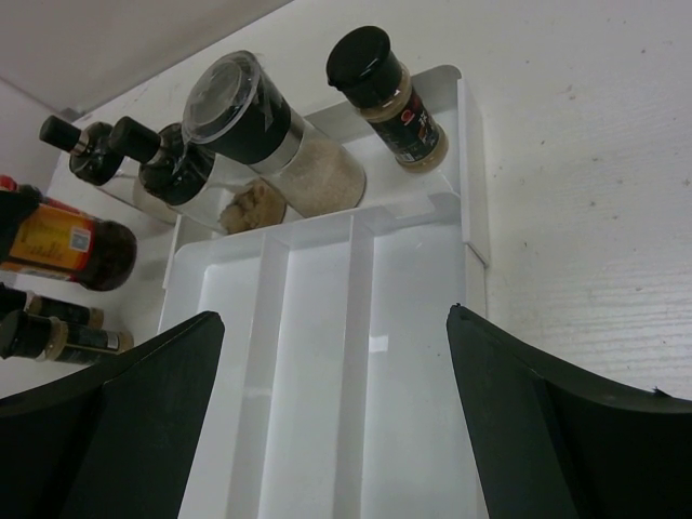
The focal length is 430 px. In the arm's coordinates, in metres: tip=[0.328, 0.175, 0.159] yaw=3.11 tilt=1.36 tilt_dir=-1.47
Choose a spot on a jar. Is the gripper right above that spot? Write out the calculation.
Jar: at (97, 164)
Where the gripper would land: (460, 379)
Offset right in the picture ~ -0.268 m
Offset up in the picture ~ 0.199 m
Picture right, in the arm's axes = (cos(yaw), sin(yaw)) = (cos(3.11), sin(3.11)) = (-1.000, 0.032)
Picture up, in the arm's axes = (-sin(yaw), cos(yaw)) = (-0.032, -1.000)
Move = offset right * picture right + offset up * picture up = -0.268 * (-1.000, 0.032) + 0.199 * (-0.032, -1.000) = (0.262, -0.208) m
New position = tip + move = (0.328, 0.175) + (0.262, -0.208) = (0.590, -0.033) m
Length of the move = sqrt(0.262**2 + (-0.208)**2) = 0.335 m
Lined up (within 0.02 m)? 0.335 >= 0.02, so no
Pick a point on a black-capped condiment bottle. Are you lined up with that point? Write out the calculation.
Black-capped condiment bottle: at (363, 67)
Where the gripper would land: (460, 379)
Offset right in the picture ~ 0.002 m
Offset up in the picture ~ 0.151 m
Picture right, in the arm's axes = (cos(yaw), sin(yaw)) = (cos(3.11), sin(3.11)) = (-1.000, 0.032)
Picture up, in the arm's axes = (-sin(yaw), cos(yaw)) = (-0.032, -1.000)
Move = offset right * picture right + offset up * picture up = 0.002 * (-1.000, 0.032) + 0.151 * (-0.032, -1.000) = (-0.007, -0.151) m
New position = tip + move = (0.328, 0.175) + (-0.007, -0.151) = (0.321, 0.024) m
Length of the move = sqrt((-0.007)**2 + (-0.151)**2) = 0.151 m
Lined up (within 0.02 m)? 0.151 >= 0.02, so no
